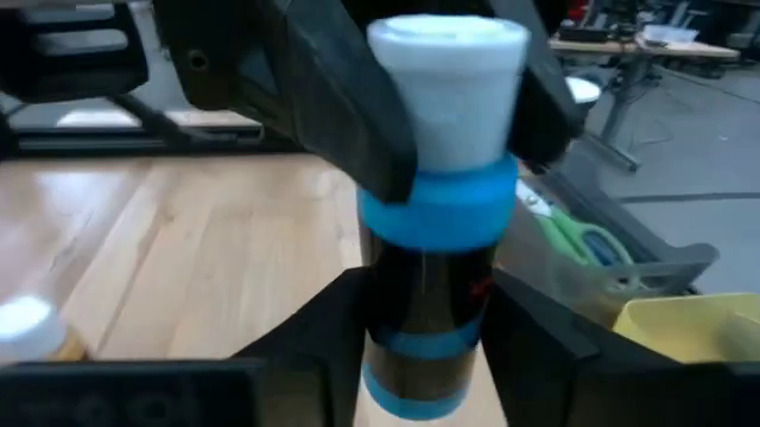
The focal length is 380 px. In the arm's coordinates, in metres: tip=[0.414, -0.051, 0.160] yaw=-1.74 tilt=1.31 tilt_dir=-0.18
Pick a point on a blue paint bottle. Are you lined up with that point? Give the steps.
Blue paint bottle: pixel (434, 239)
Going straight down, the gripper lands: below the image
Error right in the image ≈ -0.003 m
Error up in the image ≈ -0.025 m (measured parallel to the ground, though from here the point appears above the landing spot)
Image right, in the arm's axes = (cos(yaw), sin(yaw)) = (cos(-1.74), sin(-1.74)) = (-0.168, -0.986)
Image up, in the arm's axes = (-sin(yaw), cos(yaw)) = (0.986, -0.168)
Move = error right × image right + error up × image up = -0.003 × (-0.168, -0.986) + (-0.025) × (0.986, -0.168) = (-0.024, 0.007) m
Goal = tip + move = (0.414, -0.051) + (-0.024, 0.007) = (0.390, -0.044) m
Length of the move = √((-0.024)² + 0.007²) = 0.025 m
Lined up (within 0.02 m)? 0.025 ≥ 0.02, so no
